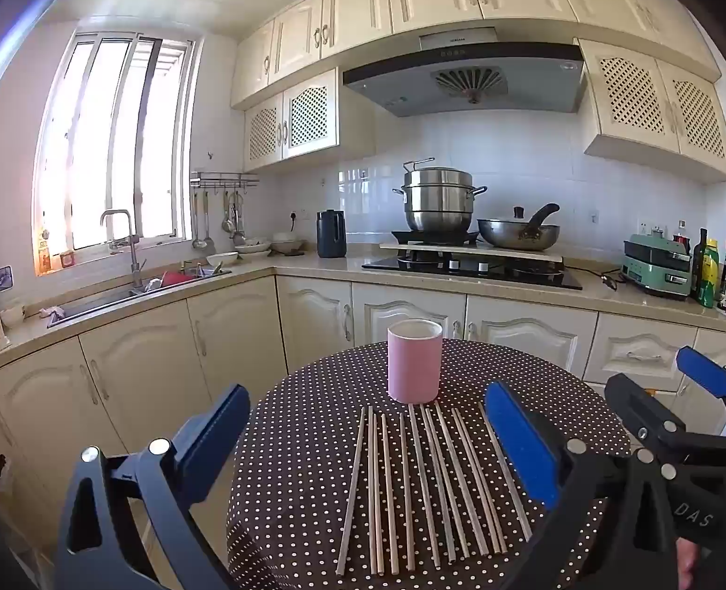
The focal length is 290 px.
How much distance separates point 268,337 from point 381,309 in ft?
1.843

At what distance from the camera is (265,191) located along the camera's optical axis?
69.12 inches

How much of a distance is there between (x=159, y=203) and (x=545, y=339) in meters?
1.867

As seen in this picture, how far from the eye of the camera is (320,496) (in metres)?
0.249

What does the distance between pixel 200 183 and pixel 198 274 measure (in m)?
0.568

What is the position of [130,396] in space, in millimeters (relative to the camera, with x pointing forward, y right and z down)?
(685, -780, 329)

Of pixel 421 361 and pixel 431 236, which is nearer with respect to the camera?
pixel 421 361

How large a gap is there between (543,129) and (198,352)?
5.712 feet

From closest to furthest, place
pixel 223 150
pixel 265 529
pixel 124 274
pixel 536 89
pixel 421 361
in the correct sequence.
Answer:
pixel 265 529 < pixel 421 361 < pixel 536 89 < pixel 124 274 < pixel 223 150

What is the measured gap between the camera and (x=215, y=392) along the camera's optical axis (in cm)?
100.6

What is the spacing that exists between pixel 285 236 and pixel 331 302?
2.645 feet

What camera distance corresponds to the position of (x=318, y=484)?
0.873 feet

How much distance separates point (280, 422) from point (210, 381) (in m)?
0.792

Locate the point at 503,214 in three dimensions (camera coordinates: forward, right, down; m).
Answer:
(1.195, 0.651, -0.381)

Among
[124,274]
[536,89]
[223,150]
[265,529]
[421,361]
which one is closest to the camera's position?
[265,529]

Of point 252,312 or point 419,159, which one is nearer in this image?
point 252,312

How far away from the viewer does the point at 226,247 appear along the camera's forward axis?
1.587 meters

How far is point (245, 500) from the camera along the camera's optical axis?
0.232 m

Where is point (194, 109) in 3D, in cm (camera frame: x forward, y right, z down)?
(121.1, -98.7, -109.1)

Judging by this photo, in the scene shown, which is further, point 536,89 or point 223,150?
point 223,150

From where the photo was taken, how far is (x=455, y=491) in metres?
0.243

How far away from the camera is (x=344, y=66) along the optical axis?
1.084 meters

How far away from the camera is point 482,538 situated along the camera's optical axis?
0.176m
